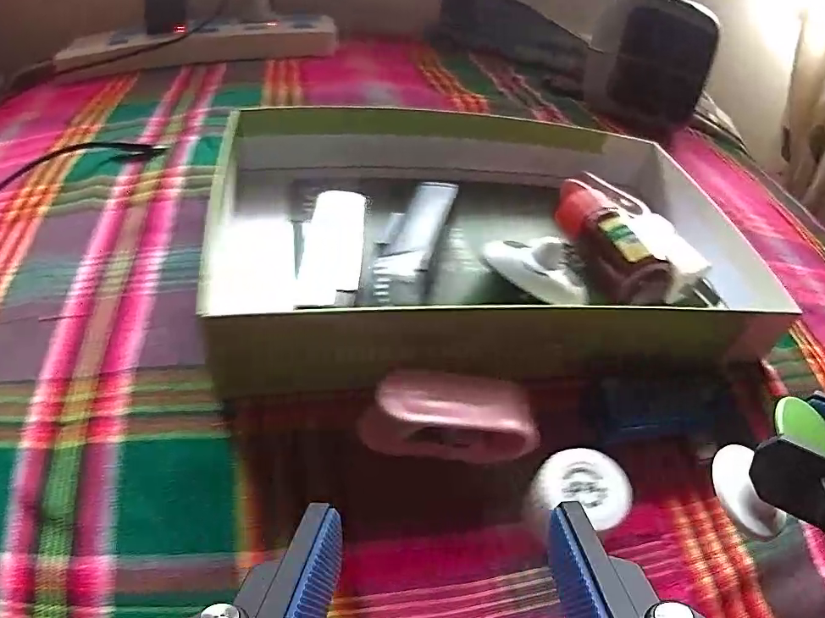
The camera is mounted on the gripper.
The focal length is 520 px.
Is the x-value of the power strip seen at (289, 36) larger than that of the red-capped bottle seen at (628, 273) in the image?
no

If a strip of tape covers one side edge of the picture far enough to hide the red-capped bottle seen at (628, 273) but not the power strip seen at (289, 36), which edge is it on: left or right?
right

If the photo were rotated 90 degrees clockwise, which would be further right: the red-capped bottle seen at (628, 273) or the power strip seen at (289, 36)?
the power strip

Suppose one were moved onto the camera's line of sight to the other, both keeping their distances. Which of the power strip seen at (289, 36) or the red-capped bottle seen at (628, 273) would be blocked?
the power strip

